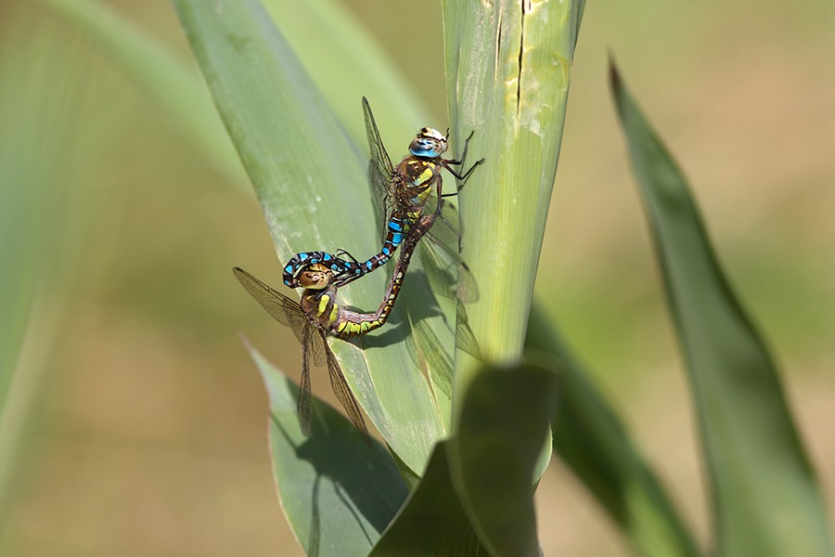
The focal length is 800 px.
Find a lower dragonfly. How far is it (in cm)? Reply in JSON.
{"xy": [328, 322], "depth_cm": 20.5}
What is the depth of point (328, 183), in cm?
17.8
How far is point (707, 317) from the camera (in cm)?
21.2
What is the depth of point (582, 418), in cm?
22.6
